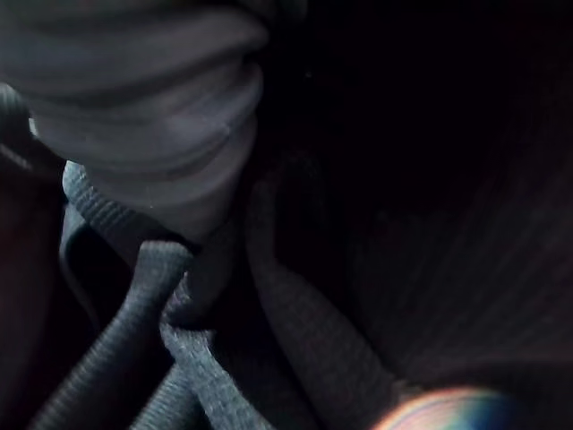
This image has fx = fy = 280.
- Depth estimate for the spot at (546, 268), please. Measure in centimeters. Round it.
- 5 cm
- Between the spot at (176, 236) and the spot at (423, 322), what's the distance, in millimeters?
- 60 mm
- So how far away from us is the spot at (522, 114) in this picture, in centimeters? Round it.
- 7 cm
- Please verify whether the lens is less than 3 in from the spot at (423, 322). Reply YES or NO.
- YES
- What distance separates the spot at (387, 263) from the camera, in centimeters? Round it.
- 6 cm
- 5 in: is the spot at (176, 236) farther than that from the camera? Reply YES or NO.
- NO
